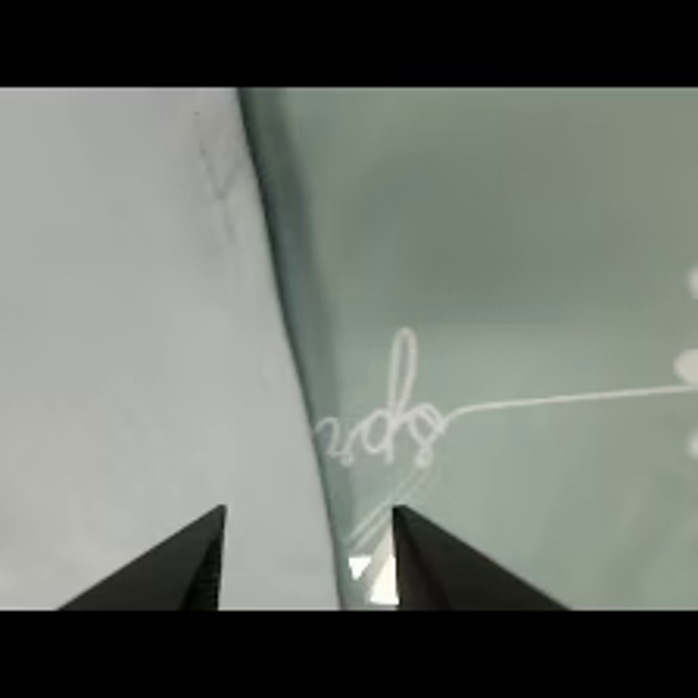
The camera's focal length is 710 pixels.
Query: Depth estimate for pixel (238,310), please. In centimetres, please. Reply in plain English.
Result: Roughly 25.6 centimeters.
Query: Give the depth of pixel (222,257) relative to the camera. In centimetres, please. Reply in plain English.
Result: Around 25.0 centimeters.
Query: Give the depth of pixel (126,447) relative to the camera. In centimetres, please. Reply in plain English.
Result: Looks like 31.8 centimeters.
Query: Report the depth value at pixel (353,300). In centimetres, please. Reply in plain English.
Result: The camera is 22.9 centimeters from pixel (353,300).
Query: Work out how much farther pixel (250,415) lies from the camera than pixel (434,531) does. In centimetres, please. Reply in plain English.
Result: Depth difference is 9.8 centimeters.
